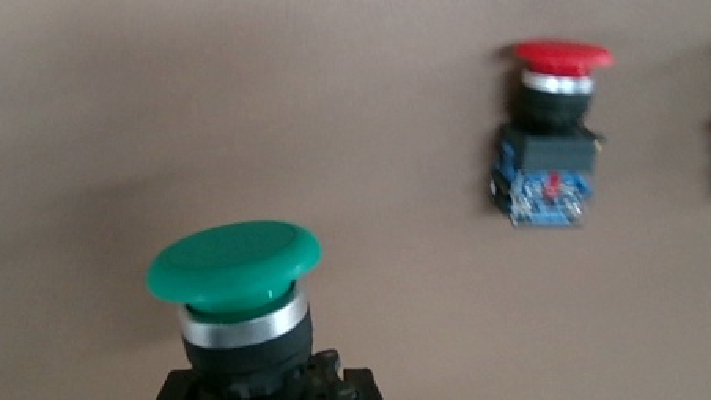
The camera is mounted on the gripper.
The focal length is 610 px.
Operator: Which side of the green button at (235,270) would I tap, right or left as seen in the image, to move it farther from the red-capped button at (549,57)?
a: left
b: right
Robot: b
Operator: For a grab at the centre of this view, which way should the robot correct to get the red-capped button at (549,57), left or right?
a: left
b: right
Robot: b
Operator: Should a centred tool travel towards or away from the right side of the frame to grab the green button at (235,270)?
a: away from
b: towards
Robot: a
